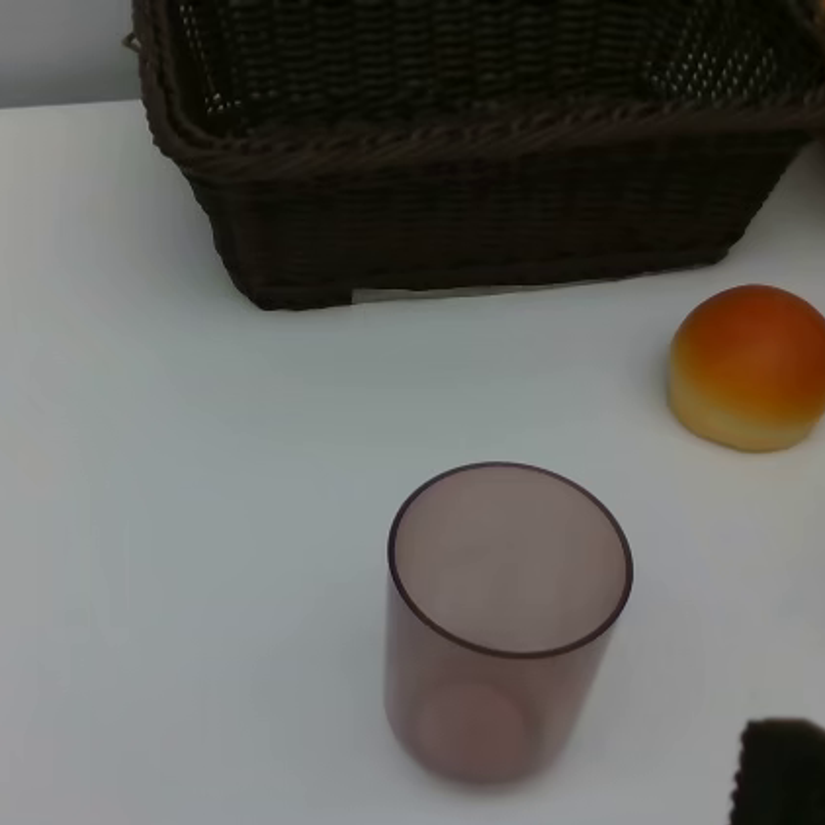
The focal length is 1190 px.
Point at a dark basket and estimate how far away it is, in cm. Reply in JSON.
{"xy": [366, 145], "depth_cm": 45.4}
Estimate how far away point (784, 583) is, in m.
0.443
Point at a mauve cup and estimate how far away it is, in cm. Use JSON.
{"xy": [509, 558], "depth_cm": 38.2}
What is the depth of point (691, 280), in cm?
55.1
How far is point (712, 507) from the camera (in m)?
0.466
